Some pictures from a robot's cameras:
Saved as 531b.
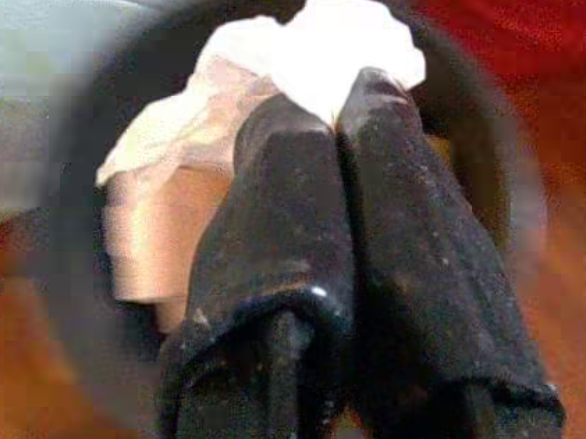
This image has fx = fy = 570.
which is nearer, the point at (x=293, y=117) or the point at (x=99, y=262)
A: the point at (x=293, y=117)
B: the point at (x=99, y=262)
A
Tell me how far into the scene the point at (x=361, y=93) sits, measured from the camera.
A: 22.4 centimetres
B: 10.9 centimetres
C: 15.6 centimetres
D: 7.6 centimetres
D
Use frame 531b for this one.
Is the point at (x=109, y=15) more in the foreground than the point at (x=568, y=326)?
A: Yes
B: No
A
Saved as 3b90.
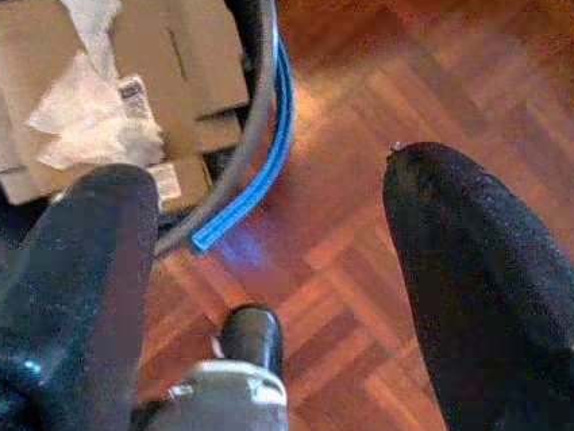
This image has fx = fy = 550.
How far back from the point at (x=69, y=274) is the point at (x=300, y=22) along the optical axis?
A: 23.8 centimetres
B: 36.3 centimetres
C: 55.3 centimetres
C
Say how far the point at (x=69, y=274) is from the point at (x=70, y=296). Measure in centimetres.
0.3 centimetres
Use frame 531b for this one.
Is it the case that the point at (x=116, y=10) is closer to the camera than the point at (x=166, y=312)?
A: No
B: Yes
A
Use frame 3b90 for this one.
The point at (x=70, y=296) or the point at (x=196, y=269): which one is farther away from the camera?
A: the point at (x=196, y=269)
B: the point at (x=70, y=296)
A
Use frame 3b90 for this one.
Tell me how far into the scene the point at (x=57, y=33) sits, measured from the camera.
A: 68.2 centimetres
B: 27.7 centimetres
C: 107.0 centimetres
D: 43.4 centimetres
D
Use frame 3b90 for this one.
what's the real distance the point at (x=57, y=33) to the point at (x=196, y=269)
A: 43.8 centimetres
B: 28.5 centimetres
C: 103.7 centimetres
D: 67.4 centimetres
B
